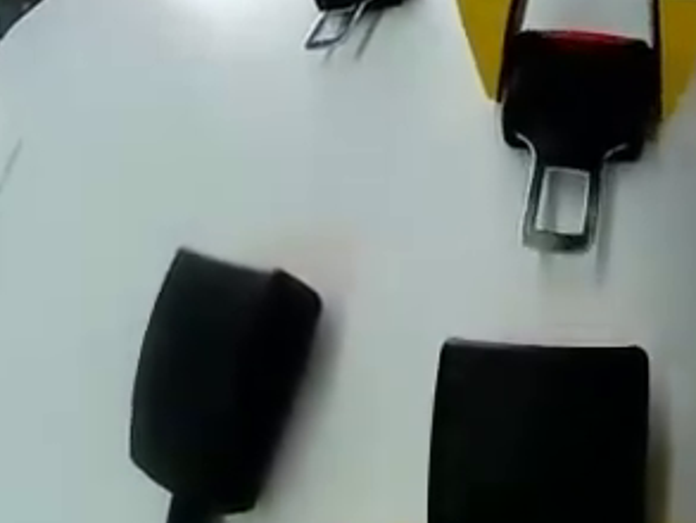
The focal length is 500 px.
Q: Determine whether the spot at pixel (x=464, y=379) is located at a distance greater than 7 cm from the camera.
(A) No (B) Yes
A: B
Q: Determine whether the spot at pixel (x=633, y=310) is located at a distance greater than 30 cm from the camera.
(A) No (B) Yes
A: A
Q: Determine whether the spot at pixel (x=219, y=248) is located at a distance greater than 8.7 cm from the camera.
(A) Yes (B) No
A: A
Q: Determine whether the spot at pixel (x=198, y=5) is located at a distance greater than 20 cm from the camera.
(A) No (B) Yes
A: B
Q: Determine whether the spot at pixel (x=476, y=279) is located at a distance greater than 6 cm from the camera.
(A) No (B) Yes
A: B
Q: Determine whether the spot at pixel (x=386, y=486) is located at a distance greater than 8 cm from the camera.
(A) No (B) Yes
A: B
